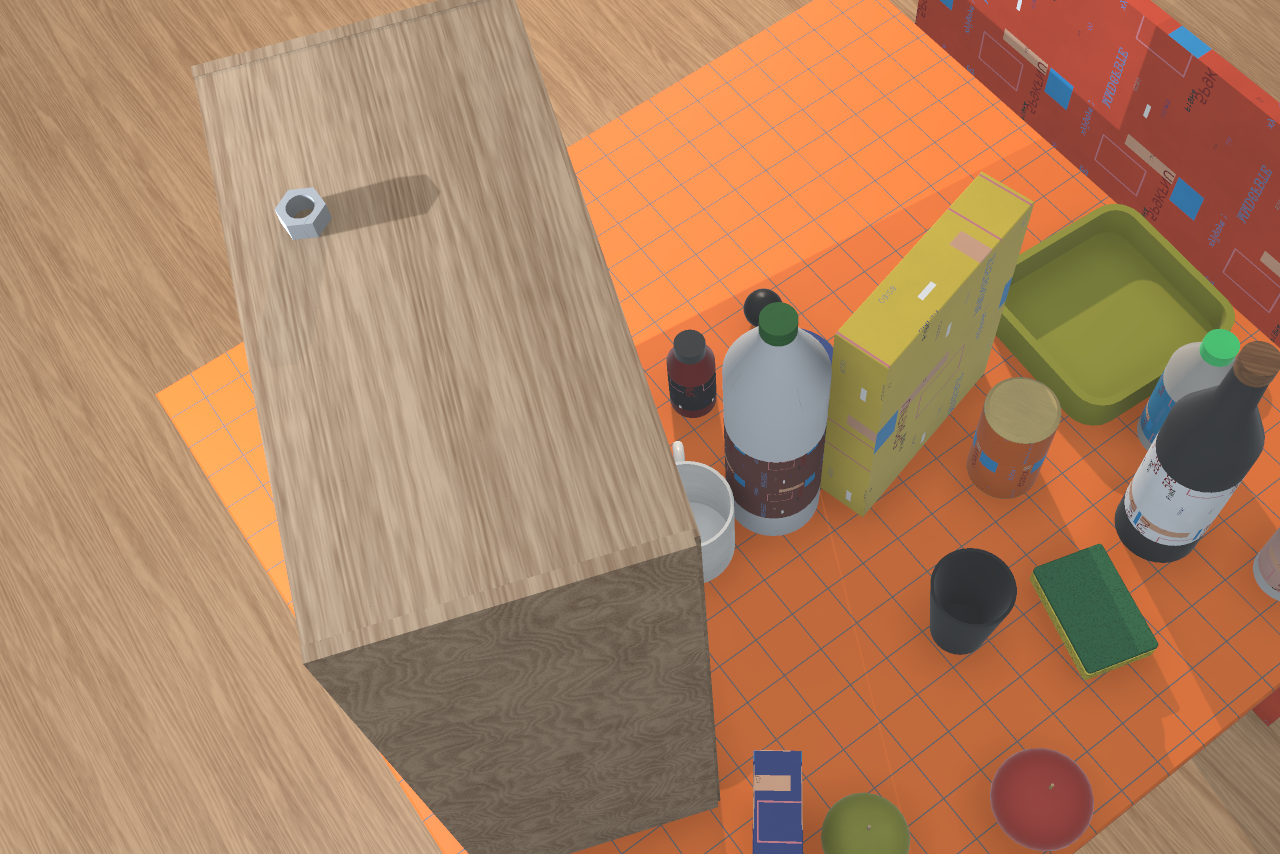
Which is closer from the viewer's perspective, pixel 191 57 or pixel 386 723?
pixel 386 723

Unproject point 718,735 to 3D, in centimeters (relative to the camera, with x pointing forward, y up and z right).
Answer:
(124.0, -27.0, 6.9)

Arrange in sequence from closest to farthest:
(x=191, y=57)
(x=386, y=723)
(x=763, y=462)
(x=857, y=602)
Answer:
(x=386, y=723) → (x=763, y=462) → (x=857, y=602) → (x=191, y=57)

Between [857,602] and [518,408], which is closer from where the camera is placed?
[518,408]

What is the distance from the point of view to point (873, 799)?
3.771ft

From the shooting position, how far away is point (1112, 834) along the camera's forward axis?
6.626 feet

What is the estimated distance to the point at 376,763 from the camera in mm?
2140

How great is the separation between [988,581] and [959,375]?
0.649ft

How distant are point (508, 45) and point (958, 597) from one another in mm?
664

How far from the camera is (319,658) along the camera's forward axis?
2.274 ft

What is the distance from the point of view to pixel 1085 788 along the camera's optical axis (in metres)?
1.13

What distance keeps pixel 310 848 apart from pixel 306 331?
149.8cm

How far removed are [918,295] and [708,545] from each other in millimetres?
289

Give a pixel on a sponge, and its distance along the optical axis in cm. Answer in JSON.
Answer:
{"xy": [1093, 611], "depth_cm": 124.4}

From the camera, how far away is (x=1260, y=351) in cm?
104.1

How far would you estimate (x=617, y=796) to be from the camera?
1084 millimetres

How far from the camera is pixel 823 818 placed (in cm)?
120.1

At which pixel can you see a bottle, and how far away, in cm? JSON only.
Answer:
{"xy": [1197, 460], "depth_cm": 112.3}

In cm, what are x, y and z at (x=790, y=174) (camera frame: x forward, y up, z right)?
(151.9, 27.1, 16.1)
